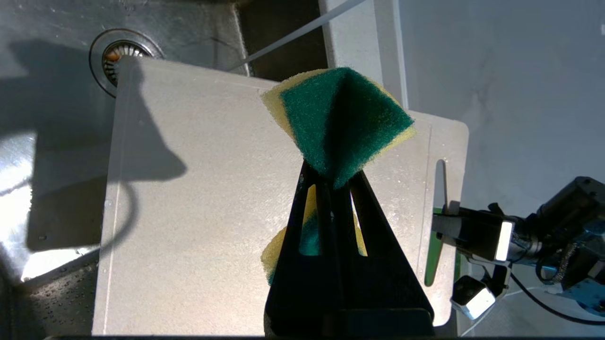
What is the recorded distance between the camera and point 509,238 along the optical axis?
0.36m

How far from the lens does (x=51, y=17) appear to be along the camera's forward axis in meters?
0.43

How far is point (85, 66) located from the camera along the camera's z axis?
467 mm

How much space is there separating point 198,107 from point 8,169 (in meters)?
0.34

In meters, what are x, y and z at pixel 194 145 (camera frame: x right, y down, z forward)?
(-0.092, -0.024, 0.261)

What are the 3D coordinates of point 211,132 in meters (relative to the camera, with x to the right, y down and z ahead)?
(-0.080, -0.036, 0.267)

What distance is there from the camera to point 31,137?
422mm

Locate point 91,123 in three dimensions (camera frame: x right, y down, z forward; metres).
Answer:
(-0.330, -0.079, 0.476)

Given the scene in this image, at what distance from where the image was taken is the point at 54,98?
44.1 centimetres

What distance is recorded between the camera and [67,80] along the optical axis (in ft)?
1.48

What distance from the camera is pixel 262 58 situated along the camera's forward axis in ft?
2.13

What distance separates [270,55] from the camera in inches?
24.99

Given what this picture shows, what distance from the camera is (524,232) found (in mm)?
375

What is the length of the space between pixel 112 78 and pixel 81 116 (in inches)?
3.12
